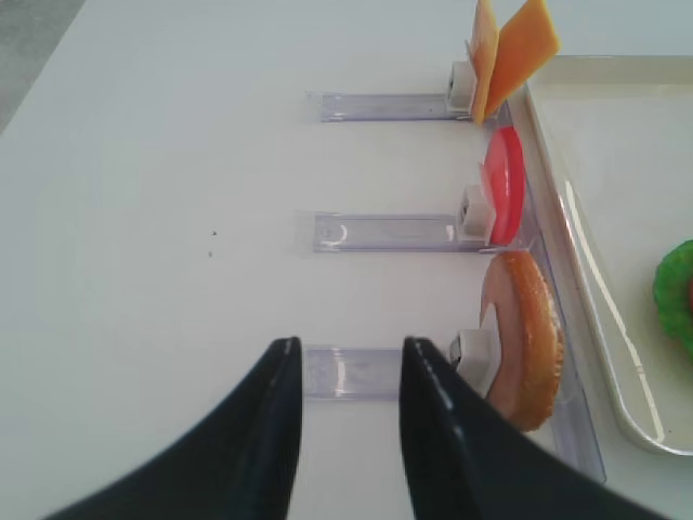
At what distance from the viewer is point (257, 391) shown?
0.09 meters

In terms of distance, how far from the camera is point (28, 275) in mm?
387

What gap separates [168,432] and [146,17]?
47.7cm

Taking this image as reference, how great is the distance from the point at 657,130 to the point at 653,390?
244 mm

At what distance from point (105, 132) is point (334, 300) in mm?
274

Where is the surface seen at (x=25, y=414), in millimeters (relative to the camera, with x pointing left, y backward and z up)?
(196, -325, -108)

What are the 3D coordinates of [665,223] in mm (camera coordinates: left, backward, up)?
(-239, -403, 9)

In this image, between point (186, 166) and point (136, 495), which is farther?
point (186, 166)

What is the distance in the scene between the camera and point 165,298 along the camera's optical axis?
0.37 meters

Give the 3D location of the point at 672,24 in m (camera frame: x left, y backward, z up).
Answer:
(-0.338, -0.555, 0.220)

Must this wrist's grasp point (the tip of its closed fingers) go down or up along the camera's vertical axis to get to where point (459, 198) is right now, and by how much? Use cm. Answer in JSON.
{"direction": "up", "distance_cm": 5.8}

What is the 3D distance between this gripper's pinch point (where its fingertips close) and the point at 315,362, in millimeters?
228

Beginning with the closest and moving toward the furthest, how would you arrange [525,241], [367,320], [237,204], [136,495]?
[136,495] < [367,320] < [525,241] < [237,204]

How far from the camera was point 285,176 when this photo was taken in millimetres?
445

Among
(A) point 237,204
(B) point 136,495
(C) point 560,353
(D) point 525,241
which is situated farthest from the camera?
(A) point 237,204

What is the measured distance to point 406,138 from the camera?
470 mm

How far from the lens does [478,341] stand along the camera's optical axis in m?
0.30

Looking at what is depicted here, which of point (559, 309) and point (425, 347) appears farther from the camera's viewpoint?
point (559, 309)

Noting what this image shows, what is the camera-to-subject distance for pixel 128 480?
6.6 centimetres

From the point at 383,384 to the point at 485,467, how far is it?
10.63 inches

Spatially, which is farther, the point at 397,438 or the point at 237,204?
the point at 237,204

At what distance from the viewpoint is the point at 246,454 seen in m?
0.07

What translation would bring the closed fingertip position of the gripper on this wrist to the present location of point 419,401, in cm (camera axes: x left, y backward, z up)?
(-1.2, 2.6, -0.1)

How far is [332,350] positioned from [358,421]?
0.05 metres

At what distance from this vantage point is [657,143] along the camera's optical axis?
1.486 ft

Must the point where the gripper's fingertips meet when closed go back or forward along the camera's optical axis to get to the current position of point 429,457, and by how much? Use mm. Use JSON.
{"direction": "back", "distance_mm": 33}

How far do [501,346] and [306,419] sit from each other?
0.12 metres
